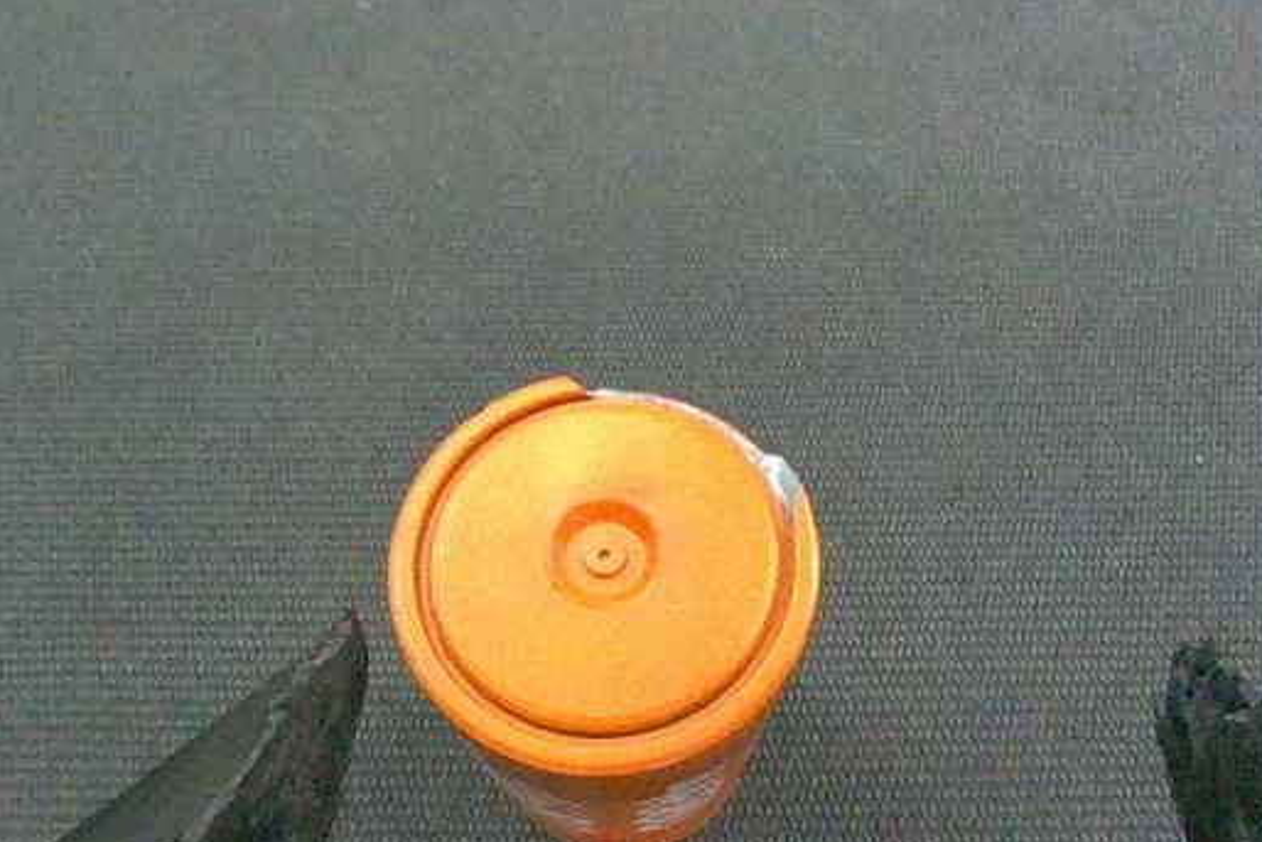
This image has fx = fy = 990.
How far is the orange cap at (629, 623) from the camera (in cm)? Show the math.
Actual span: about 4.3 cm
Edges: (402, 508), (776, 698)
Span in the image = sqrt((776 - 402)^2 + (698 - 508)^2) = 419 px
Depth = focal length * actual span / span in the image = 990 * 4.3 / 419 = 10.2 cm
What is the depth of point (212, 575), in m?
0.190
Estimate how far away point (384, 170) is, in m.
0.247
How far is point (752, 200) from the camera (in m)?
0.242
